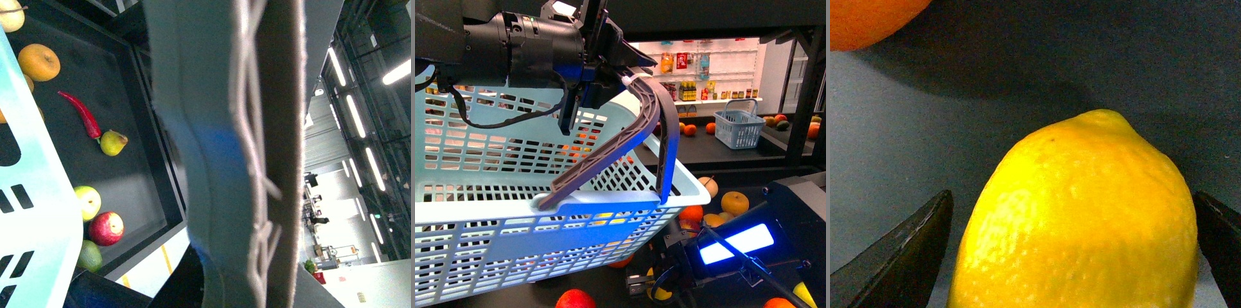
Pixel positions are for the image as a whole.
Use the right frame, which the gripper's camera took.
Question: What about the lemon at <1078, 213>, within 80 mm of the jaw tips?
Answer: yes

